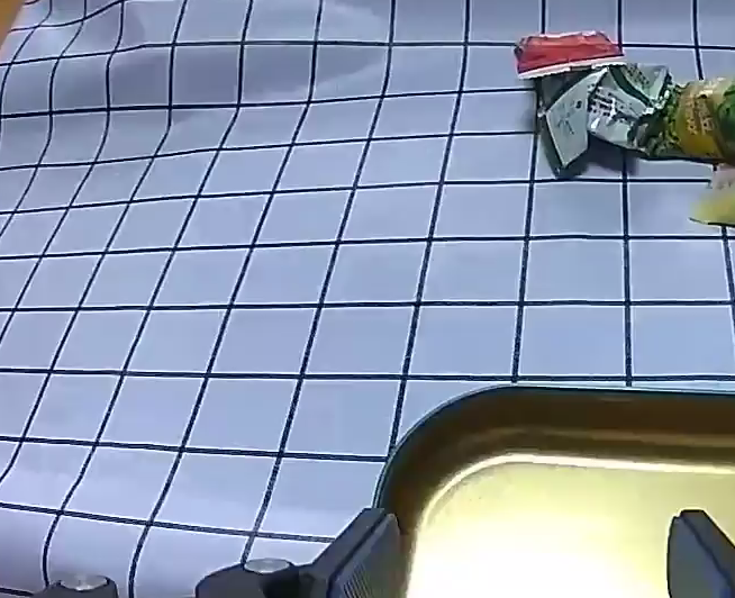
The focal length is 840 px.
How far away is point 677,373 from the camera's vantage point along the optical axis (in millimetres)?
278

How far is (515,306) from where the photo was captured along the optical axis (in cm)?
31.5

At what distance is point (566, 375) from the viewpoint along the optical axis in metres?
0.29

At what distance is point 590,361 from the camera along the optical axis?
0.955 feet

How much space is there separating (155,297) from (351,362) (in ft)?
0.34

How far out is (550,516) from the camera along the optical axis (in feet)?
0.78

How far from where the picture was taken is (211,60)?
0.44 m

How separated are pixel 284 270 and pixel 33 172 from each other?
199 mm

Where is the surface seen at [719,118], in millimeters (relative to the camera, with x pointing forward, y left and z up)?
(328, -147, 78)

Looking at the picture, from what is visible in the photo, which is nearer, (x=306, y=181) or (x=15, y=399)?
(x=15, y=399)

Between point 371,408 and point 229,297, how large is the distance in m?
0.09

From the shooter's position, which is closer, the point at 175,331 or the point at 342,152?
the point at 175,331

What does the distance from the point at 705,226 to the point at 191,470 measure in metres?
0.22

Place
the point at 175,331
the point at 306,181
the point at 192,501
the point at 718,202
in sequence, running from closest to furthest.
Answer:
1. the point at 192,501
2. the point at 718,202
3. the point at 175,331
4. the point at 306,181

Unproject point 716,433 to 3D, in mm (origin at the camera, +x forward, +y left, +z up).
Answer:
(233, -103, -40)

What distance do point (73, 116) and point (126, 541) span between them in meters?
0.28

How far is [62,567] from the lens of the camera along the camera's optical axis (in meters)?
0.28

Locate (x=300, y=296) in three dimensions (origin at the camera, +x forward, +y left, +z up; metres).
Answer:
(0.345, 0.028, 0.001)

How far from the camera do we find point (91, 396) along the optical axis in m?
0.34

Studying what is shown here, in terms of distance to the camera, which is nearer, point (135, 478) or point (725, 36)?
point (135, 478)

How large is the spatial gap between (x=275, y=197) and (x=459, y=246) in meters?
0.10

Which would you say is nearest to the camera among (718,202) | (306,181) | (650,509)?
(650,509)

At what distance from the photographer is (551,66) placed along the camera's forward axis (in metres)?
0.36
